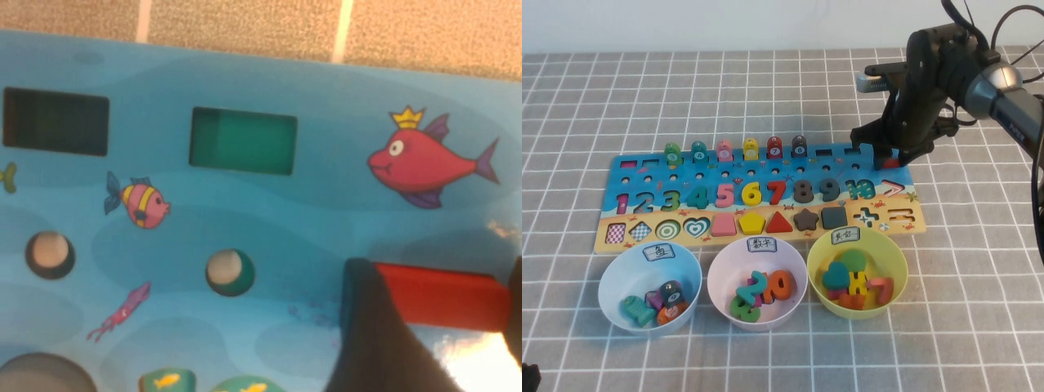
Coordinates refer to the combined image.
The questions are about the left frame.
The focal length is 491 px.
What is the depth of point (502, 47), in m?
0.120
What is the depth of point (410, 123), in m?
0.118
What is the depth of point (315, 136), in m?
0.119
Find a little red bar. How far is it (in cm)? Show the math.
Pixel: (437, 295)
Edge pixels: (438, 325), (444, 271)
Size in pixels = sqrt((444 - 438)^2 + (325 - 271)^2) = 54 px
Physical size ≈ 1.3 cm
Distance = focal length * physical size / size in pixels = 491 * 1.3 / 54 = 11.8 cm
